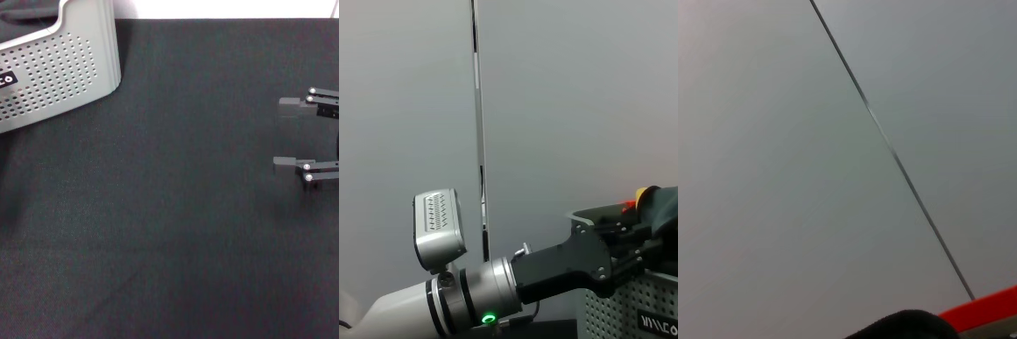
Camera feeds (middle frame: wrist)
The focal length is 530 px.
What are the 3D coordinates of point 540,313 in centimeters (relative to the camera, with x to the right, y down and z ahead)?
(4.8, 21.2, 77.8)

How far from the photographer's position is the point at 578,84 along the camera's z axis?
0.74m

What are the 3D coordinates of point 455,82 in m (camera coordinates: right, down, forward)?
(-0.071, -0.115, 0.711)

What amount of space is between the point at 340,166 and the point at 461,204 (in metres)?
0.16

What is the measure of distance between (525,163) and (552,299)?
0.684 ft

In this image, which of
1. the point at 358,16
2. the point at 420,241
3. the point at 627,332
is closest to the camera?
the point at 420,241

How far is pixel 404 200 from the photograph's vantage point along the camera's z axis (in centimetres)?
72.1

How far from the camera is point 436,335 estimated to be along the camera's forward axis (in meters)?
0.44

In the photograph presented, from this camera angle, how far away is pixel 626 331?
55.1cm

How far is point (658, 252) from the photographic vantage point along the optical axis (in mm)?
498

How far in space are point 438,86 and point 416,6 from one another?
10.3cm

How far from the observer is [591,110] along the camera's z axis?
0.75m

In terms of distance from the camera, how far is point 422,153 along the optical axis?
71.6 centimetres

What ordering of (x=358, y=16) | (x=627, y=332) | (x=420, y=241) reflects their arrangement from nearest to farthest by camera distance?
(x=420, y=241) < (x=627, y=332) < (x=358, y=16)

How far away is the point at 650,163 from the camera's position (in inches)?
30.54

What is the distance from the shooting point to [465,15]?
70.3 centimetres

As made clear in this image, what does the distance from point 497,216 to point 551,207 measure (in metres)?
0.08

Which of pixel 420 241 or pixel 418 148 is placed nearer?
pixel 420 241

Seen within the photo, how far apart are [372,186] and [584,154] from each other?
29.6 cm

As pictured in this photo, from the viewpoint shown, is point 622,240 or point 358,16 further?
point 358,16

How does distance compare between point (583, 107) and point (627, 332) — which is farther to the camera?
point (583, 107)

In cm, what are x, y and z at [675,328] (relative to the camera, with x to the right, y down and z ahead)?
(15.7, 15.0, 49.3)

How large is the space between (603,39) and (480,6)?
0.17m
